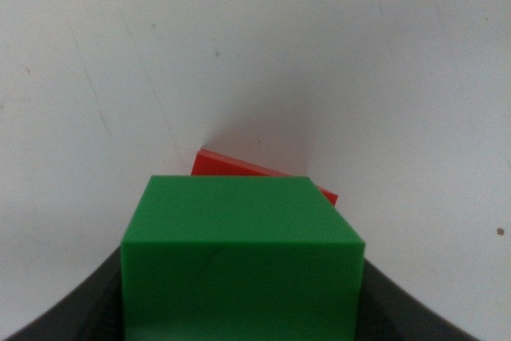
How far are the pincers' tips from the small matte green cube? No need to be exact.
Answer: 3 centimetres.
